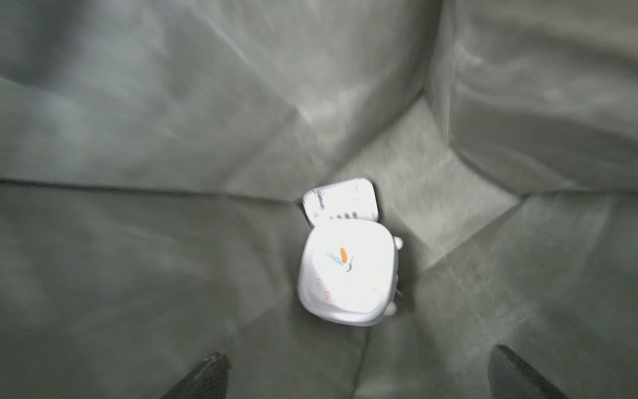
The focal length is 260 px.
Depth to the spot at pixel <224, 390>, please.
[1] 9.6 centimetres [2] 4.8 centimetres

[1]

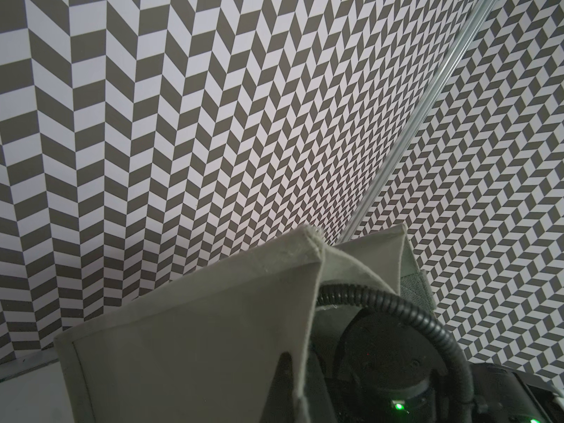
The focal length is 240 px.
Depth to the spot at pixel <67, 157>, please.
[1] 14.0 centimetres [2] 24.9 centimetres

[2]

